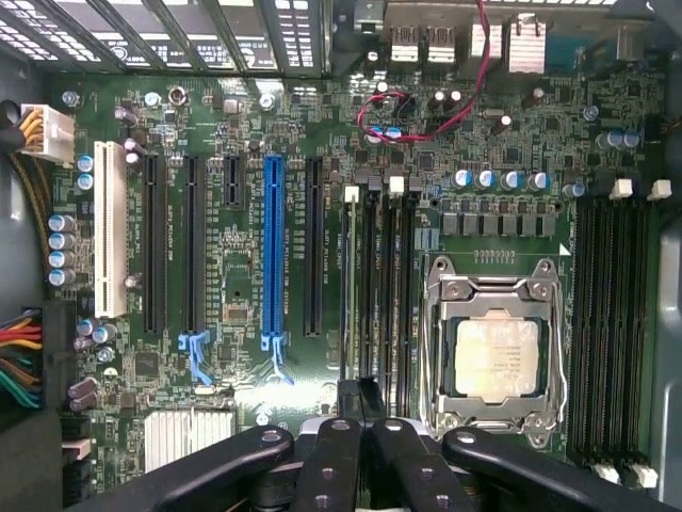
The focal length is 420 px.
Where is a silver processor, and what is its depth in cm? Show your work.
Location: (497, 357)
Edges: (496, 310), (496, 403)
Apparent span = 403 - 310 = 93 px
Real span ≈ 4.9 cm
Depth = focal length · real span / apparent span = 420 · 4.9 / 93 = 22.1 cm
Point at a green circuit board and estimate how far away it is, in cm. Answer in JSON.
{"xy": [513, 148], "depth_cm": 21.9}
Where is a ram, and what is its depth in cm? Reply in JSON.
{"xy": [353, 288], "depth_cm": 21.8}
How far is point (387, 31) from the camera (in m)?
0.20
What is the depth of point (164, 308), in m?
0.22
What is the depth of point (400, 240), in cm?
21.9
